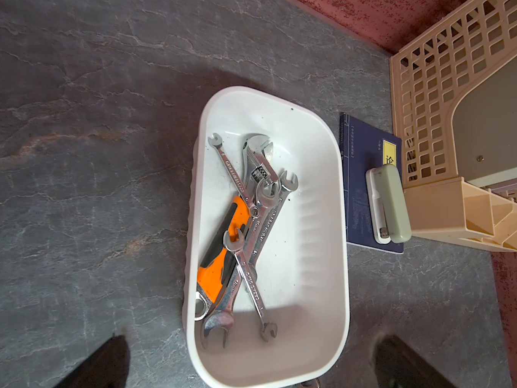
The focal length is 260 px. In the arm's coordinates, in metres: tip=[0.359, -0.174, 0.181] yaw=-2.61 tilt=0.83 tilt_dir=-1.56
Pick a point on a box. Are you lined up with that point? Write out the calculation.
Box: pixel (335, 212)
Where the gripper would land if lowered vertically: (164, 297)
Gap right in the picture ≈ 0.167 m
Gap up in the picture ≈ 0.081 m
Picture right, in the arm's axes = (cos(yaw), sin(yaw)) = (cos(-2.61), sin(-2.61)) = (-0.862, -0.507)
Picture up, in the arm's axes = (-sin(yaw), cos(yaw)) = (0.507, -0.862)
Move = gap right · picture right + gap up · picture up = 0.167 · (-0.862, -0.507) + 0.081 · (0.507, -0.862) = (-0.103, -0.154) m
Target = tip + move = (0.359, -0.174) + (-0.103, -0.154) = (0.256, -0.328) m
Distance to move = √((-0.103)² + (-0.154)²) = 0.185 m
Lined up (within 0.02 m)? 0.185 ≥ 0.02, so no
